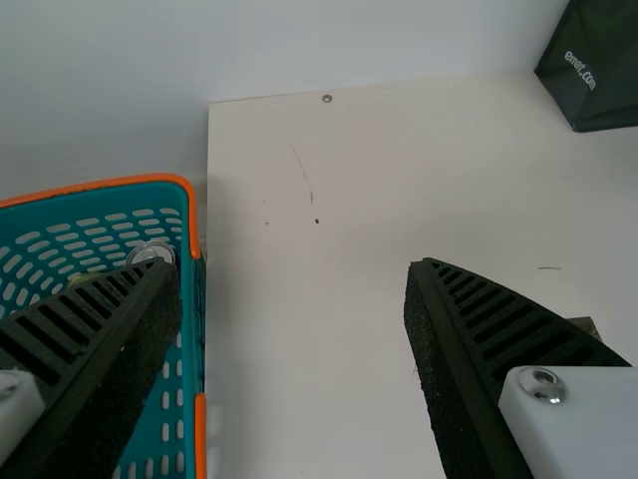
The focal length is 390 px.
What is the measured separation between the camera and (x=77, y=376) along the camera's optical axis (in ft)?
0.239

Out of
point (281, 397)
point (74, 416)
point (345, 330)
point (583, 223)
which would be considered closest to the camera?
point (74, 416)

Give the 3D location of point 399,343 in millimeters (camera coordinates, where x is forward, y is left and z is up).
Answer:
(377, -78, -107)

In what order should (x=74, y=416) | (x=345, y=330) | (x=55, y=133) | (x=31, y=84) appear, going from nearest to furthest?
(x=74, y=416), (x=345, y=330), (x=31, y=84), (x=55, y=133)

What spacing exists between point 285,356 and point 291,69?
37.2 centimetres

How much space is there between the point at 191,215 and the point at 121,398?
0.319 m

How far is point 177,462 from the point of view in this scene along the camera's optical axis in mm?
451

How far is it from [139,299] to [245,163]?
418mm

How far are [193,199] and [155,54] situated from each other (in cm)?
21.9

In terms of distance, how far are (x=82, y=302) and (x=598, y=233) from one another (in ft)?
1.646

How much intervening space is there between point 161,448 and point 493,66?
0.674 meters

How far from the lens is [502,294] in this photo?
94 mm

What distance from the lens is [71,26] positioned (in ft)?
1.450

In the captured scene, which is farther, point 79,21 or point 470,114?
point 470,114

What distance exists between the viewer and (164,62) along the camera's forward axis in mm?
493

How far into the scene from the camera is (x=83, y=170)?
62.7 centimetres

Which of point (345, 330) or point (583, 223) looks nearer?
point (345, 330)

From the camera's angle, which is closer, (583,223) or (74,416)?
(74,416)

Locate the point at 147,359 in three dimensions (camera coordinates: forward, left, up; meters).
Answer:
(0.095, 0.042, -0.031)

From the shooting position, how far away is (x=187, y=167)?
2.139 ft

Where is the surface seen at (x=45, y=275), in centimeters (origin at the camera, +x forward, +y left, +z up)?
(49.3, 35.1, -5.4)

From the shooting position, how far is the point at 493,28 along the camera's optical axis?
51.1 cm

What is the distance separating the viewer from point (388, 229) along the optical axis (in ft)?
1.448
